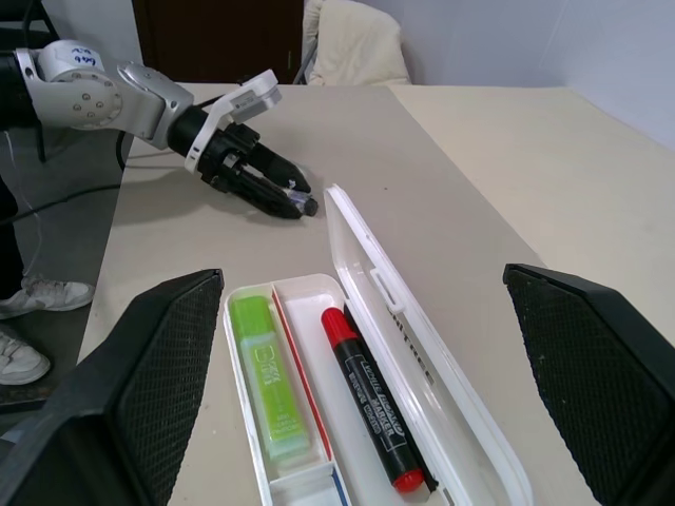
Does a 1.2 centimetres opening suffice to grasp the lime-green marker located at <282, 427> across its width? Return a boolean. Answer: False
